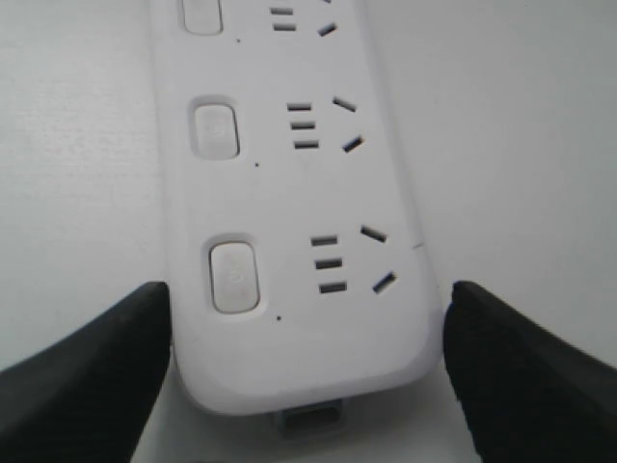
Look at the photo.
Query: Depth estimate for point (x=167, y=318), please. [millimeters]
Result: 113 millimeters.
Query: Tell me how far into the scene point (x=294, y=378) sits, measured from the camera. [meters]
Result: 0.107 meters.
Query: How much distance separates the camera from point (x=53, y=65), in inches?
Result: 6.4 inches.
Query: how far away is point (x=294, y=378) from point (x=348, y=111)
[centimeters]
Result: 7.3 centimeters.
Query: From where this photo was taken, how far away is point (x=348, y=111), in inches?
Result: 5.3 inches.
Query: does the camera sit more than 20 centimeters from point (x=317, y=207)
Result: No.
